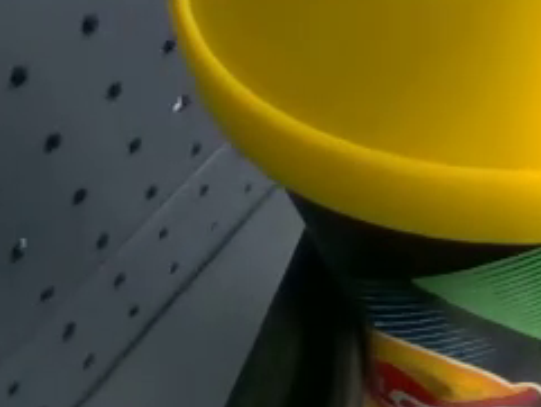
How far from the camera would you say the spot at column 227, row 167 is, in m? It's roughly 0.339m from the lens.
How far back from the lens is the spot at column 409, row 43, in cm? About 6.1cm.
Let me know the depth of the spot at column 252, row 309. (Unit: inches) Roughly 12.6in.
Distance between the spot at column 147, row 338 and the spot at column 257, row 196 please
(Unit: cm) It's about 8.7cm.
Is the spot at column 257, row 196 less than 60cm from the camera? yes
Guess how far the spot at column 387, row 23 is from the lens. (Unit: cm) I'd estimate 6.2cm.
